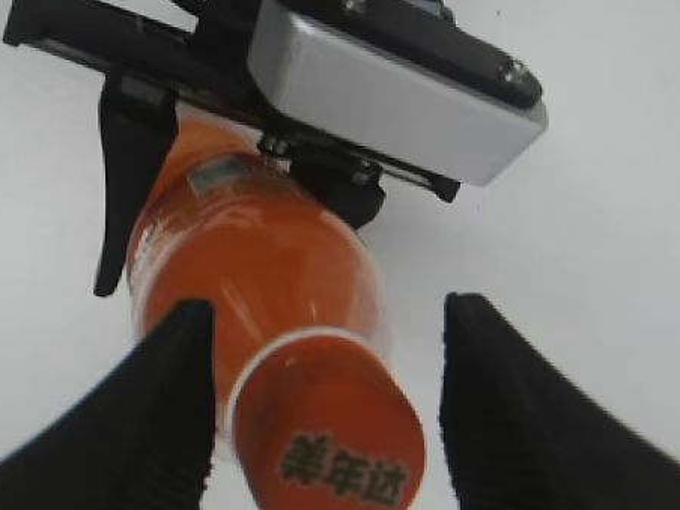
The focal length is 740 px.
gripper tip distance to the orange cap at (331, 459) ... 2.2 cm
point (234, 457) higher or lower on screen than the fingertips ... lower
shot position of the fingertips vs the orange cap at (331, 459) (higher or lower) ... higher
